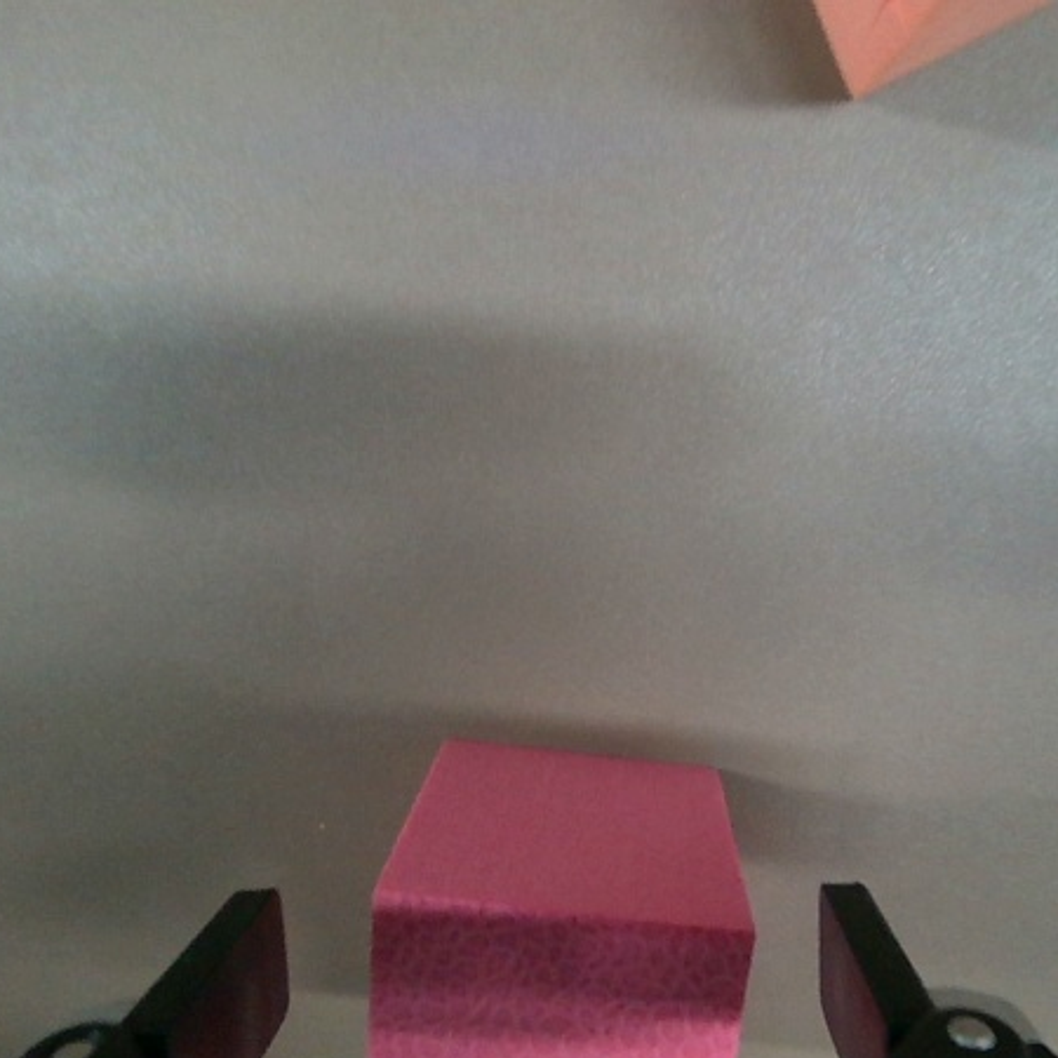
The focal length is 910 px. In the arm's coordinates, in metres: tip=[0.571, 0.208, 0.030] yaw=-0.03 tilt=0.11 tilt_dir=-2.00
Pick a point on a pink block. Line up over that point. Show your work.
Pink block: pixel (565, 929)
Going straight down, the gripper lands at: (554, 899)
Error right in the image ≈ 0.004 m
Error up in the image ≈ 0.010 m, ignoring height (the point only appears below the landing spot because of the viewpoint)
Image right, in the arm's axes = (cos(yaw), sin(yaw)) = (cos(-0.03), sin(-0.03)) = (1.000, -0.030)
Image up, in the arm's axes = (-sin(yaw), cos(yaw)) = (0.030, 1.000)
Move = error right * image right + error up * image up = 0.004 * (1.000, -0.030) + 0.010 * (0.030, 1.000) = (0.004, 0.010) m
Goal = tip + move = (0.571, 0.208) + (0.004, 0.010) = (0.575, 0.218) m
Distance to move = sqrt(0.004^2 + 0.010^2) = 0.011 m
Lined up before the move (within 0.02 m)? 0.011 < 0.02, so yes
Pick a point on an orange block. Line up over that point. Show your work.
Orange block: pixel (882, 41)
Going straight down, the gripper lands at: (554, 899)
Error right in the image ≈ 0.052 m
Error up in the image ≈ 0.142 m
Image right, in the arm's axes = (cos(yaw), sin(yaw)) = (cos(-0.03), sin(-0.03)) = (1.000, -0.030)
Image up, in the arm's axes = (-sin(yaw), cos(yaw)) = (0.030, 1.000)
Move = error right * image right + error up * image up = 0.052 * (1.000, -0.030) + 0.142 * (0.030, 1.000) = (0.056, 0.140) m
Goal = tip + move = (0.571, 0.208) + (0.056, 0.140) = (0.627, 0.348) m
Distance to move = sqrt(0.056^2 + 0.140^2) = 0.151 m
Lined up before the move (within 0.02 m)? 0.151 >= 0.02, so no
